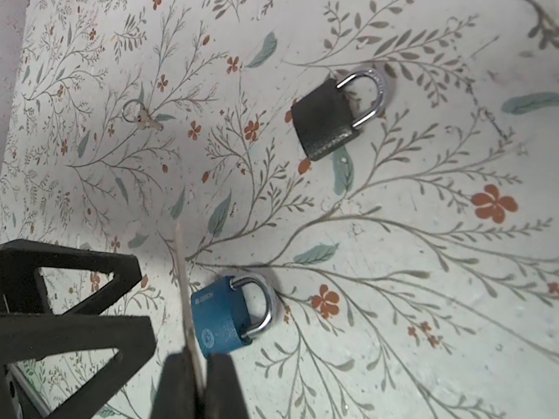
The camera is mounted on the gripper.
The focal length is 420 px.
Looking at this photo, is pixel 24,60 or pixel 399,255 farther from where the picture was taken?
pixel 24,60
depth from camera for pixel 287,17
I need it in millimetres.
254
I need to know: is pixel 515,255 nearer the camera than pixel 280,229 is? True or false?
true
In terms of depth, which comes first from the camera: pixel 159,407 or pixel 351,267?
pixel 159,407
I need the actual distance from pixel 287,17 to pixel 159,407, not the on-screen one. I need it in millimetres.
228
